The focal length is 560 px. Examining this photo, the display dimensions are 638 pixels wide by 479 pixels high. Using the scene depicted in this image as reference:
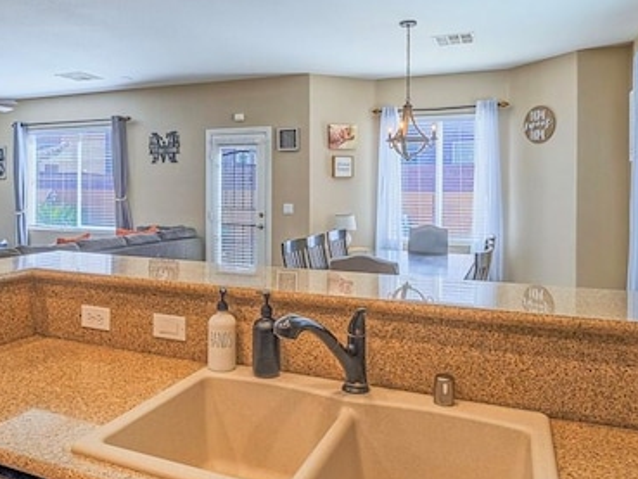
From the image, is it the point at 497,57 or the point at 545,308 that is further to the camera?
the point at 497,57

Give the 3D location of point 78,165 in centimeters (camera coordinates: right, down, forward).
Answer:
(-353, -109, 782)

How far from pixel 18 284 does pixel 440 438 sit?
4.41ft

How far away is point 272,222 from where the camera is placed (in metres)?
6.62

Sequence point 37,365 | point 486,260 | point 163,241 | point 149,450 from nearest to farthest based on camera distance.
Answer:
1. point 149,450
2. point 37,365
3. point 486,260
4. point 163,241

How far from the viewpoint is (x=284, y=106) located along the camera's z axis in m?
6.44

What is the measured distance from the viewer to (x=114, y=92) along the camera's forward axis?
7287 mm

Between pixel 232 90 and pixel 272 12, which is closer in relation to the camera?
pixel 272 12

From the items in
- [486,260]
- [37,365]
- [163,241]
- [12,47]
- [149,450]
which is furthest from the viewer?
[163,241]

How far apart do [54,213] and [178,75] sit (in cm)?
324

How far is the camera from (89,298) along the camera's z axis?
5.66ft

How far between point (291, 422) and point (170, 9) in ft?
11.2

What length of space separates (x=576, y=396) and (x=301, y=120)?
17.7 ft

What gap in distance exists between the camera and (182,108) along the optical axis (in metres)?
6.96

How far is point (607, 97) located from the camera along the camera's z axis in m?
5.19

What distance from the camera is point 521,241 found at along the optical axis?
20.5 feet

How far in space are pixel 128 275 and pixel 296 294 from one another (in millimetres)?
581

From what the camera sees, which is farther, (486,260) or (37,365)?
(486,260)

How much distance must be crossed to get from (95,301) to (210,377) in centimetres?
52

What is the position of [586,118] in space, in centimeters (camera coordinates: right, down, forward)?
(240, -111, 524)

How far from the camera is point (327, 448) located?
46.0 inches

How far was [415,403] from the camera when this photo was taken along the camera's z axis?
1313mm

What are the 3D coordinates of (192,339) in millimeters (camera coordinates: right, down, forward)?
(-365, 283, 1600)
